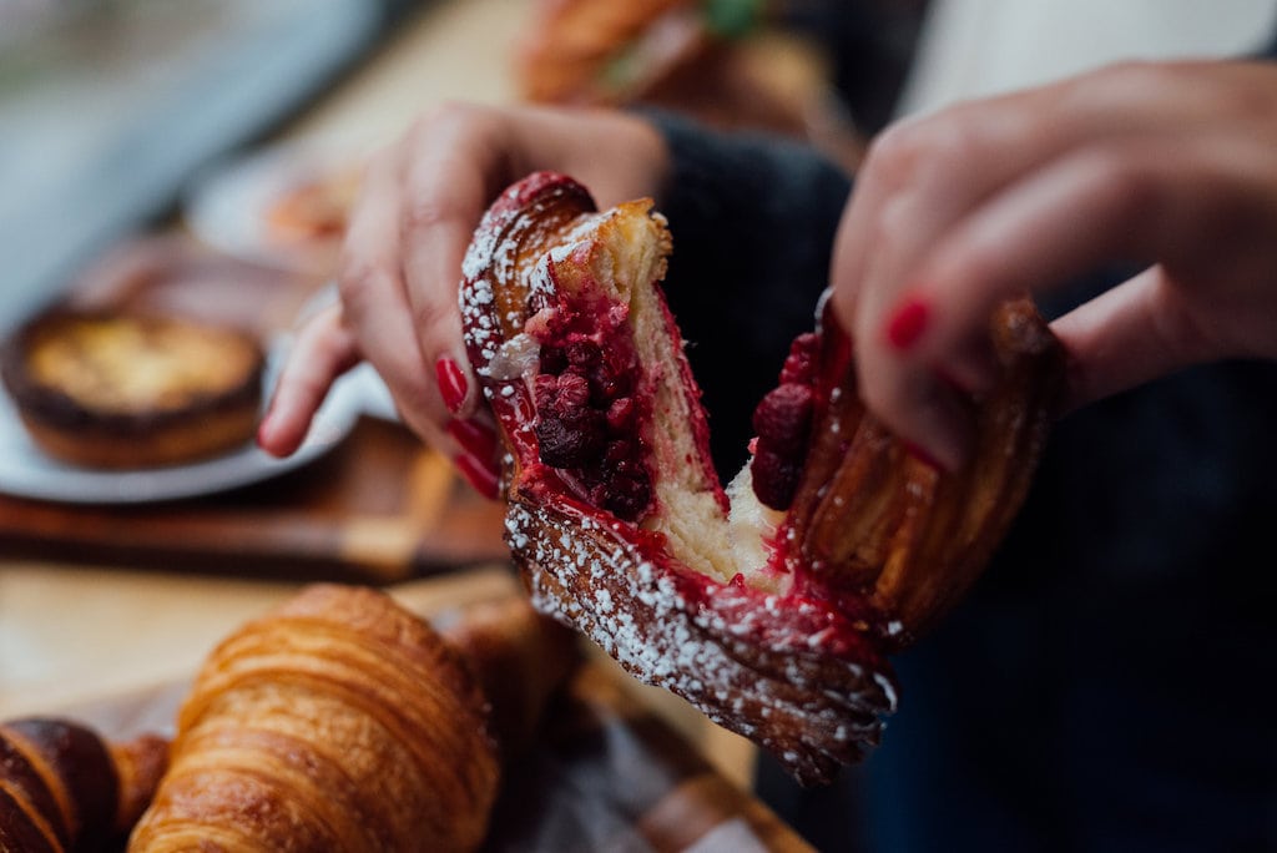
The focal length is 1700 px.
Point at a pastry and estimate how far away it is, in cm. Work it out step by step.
Location: (695, 535)
Edges: (465, 279), (919, 632)
Size in pixels = √((919 - 465)² + (632 - 279)²) = 575 px
Physical size ≈ 10.5 cm
Depth = focal length · physical size / size in pixels = 1700 · 10.5 / 575 = 31.0 cm
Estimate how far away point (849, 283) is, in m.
0.27
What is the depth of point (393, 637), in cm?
39.4
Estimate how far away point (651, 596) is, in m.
0.30
